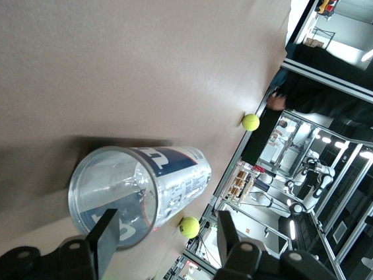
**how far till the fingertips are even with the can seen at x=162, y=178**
Around 24 mm.

